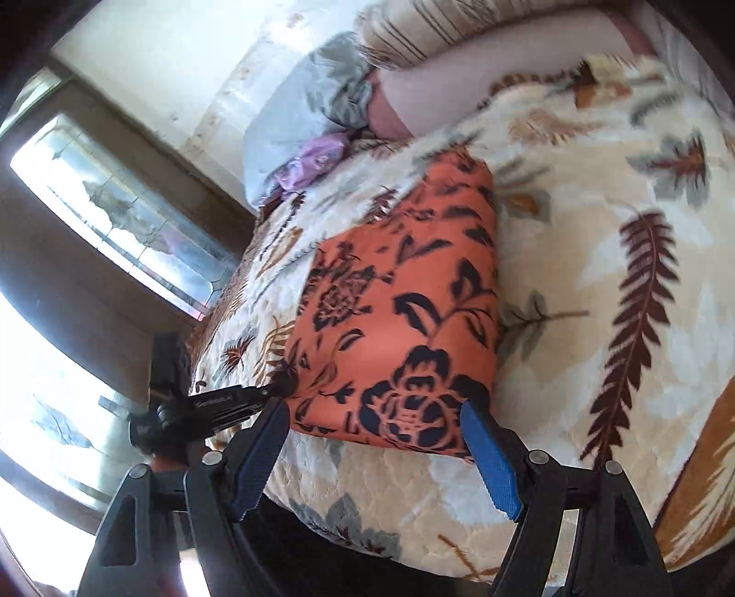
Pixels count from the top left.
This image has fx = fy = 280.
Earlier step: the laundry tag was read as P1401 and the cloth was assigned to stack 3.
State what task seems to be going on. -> A piece of fabric seems to be being folded or handled on a bed.
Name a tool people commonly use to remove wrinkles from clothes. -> An iron
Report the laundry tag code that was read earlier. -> P1401
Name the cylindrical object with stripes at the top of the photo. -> A bolster pillow
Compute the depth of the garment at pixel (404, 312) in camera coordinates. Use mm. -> 192
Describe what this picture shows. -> Two gripper fingers with blue pads are near a folded orange cloth with dark flowers, lying on a leaf-patterned bed with pillows by a wall and windows.
